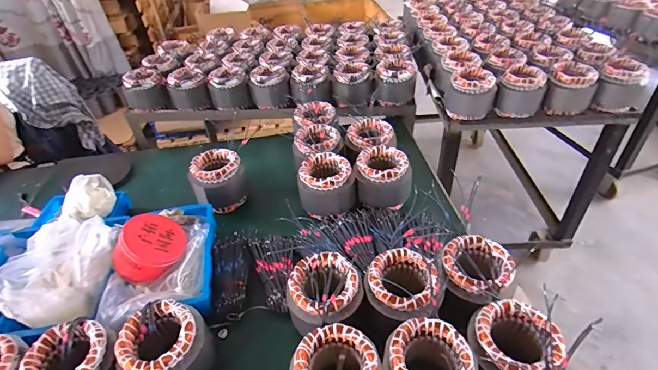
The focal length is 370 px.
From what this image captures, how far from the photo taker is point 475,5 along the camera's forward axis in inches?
71.81

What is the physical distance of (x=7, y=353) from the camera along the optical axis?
2.143ft

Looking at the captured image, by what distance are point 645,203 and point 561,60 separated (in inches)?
55.18

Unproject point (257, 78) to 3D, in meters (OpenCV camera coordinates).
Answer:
(-0.257, -0.383, 1.334)

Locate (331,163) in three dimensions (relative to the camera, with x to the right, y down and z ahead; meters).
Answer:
(0.007, -0.059, 1.021)

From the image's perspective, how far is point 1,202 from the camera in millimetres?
1176

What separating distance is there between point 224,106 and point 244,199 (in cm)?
50.5

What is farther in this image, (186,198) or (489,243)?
(186,198)

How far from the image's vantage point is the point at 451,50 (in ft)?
4.59

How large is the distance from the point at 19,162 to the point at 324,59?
4.485ft

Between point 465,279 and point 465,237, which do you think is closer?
point 465,279

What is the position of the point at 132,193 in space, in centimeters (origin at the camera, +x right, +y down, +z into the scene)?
(-59.8, 2.6, 113.4)

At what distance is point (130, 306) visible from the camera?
0.73 meters

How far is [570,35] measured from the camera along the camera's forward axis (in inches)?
56.89

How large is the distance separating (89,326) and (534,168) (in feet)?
7.83

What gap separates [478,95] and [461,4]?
35.48 inches

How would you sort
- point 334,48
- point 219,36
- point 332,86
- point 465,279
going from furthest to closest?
point 219,36
point 334,48
point 332,86
point 465,279

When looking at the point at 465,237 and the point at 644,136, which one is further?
the point at 644,136

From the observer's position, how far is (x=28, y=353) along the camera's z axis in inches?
25.46

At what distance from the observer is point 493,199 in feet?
7.26

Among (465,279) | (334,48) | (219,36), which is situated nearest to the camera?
(465,279)

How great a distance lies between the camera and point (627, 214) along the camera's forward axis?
6.782 ft

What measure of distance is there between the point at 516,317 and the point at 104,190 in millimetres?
1014
